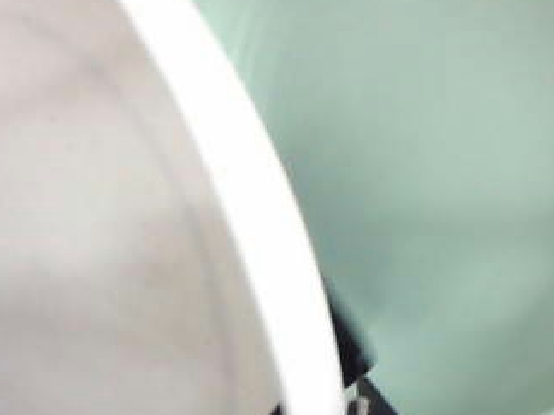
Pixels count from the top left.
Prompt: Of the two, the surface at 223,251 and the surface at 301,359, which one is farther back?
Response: the surface at 223,251

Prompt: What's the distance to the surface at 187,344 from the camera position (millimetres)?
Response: 150 millimetres

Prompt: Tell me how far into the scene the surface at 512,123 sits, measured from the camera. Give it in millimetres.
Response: 255 millimetres

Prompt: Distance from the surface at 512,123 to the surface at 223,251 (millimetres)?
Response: 153 millimetres

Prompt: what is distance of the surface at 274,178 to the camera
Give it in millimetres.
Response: 93 millimetres

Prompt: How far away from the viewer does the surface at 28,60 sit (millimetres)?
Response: 154 millimetres

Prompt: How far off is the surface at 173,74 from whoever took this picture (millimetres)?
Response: 90 millimetres

